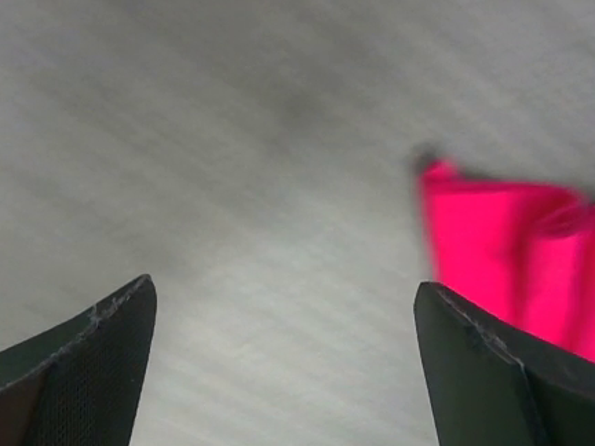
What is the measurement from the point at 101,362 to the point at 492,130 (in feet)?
0.564

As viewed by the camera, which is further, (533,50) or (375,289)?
(375,289)

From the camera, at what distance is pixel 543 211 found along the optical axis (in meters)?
0.225

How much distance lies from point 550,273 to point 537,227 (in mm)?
21

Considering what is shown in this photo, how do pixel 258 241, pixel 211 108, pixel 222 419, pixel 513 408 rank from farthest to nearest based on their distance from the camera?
pixel 222 419, pixel 258 241, pixel 211 108, pixel 513 408

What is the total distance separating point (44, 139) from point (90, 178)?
0.021 m

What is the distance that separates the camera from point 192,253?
220 mm

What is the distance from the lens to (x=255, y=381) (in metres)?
0.245

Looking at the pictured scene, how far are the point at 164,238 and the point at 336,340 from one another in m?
0.088

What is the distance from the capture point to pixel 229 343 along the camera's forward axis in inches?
9.31

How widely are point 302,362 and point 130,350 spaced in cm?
13.0

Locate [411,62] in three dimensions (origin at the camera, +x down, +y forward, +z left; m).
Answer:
(-0.060, 0.202, -0.043)

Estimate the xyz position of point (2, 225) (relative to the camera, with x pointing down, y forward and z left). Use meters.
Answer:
(0.001, 0.208, 0.114)

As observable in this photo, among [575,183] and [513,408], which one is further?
[575,183]

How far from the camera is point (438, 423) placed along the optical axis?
4.97 inches

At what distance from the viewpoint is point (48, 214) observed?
0.684 feet

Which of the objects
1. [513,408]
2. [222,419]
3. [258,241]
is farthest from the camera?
[222,419]

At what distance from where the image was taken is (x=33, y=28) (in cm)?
18.5

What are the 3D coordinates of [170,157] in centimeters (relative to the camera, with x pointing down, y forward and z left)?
(-2.5, 20.6, 4.8)

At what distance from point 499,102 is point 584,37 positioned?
0.131ft

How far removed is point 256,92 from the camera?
7.90 inches

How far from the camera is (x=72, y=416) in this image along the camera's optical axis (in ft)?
0.302
